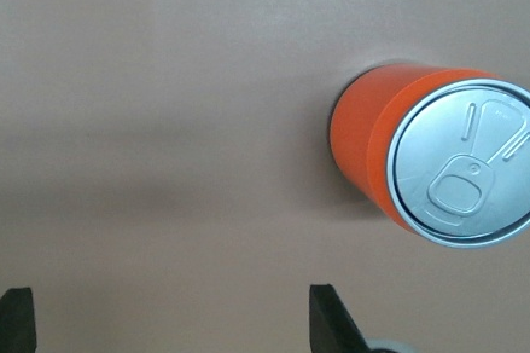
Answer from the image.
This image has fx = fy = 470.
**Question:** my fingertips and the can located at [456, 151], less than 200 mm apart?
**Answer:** no

